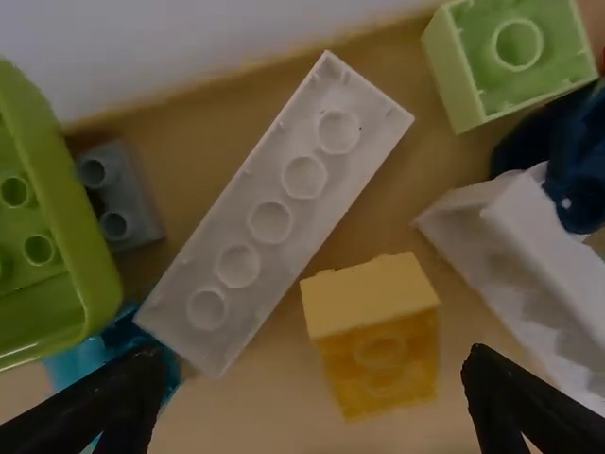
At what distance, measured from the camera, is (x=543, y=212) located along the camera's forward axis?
0.083 metres

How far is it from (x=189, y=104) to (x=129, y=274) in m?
0.058

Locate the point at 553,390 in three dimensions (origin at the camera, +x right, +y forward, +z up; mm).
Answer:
(45, 68, -30)

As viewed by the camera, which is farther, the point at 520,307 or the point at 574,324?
the point at 520,307

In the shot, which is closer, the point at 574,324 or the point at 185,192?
the point at 574,324

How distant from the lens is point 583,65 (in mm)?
91

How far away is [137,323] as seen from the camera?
0.353 feet

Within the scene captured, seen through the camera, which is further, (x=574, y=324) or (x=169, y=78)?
(x=169, y=78)

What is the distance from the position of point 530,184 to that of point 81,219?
101 millimetres

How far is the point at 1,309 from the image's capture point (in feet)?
0.339

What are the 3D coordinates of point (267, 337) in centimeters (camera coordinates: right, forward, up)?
(-1.4, 12.2, -3.5)

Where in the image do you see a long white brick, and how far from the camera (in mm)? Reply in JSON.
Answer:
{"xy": [269, 218], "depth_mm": 108}

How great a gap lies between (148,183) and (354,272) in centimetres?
7.1

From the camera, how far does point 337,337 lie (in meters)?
0.089

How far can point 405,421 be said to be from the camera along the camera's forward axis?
0.125m

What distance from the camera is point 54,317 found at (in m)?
0.104

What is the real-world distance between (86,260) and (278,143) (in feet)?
0.188

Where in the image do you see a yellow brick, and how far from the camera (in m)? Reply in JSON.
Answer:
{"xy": [383, 355], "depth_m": 0.098}

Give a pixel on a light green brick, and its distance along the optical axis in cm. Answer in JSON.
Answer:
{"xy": [515, 57], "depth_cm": 9.7}

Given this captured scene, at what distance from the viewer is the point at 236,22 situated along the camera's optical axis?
0.117m
